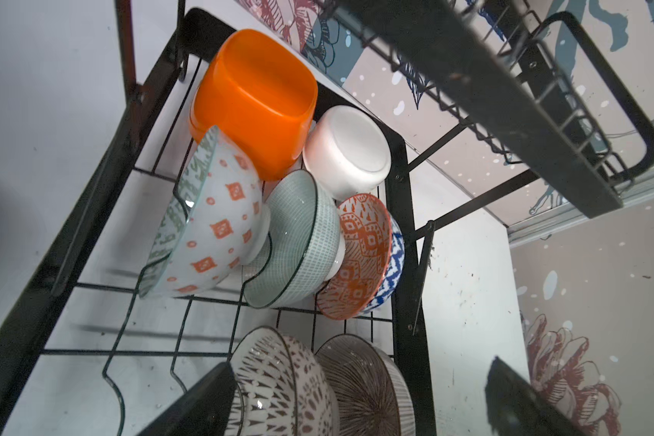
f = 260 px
<question>How far must I translate sideways so my jaws align with the orange bowl near 256,91?</question>
<answer>left: 83 mm</answer>
<question>How far to go forward till I'm level with the orange bowl near 256,91?</question>
<answer>about 175 mm</answer>
<question>How should the TCP move vertically in its camera image, up or down, to point straight at the orange bowl near 256,91?</question>
<answer>up</answer>
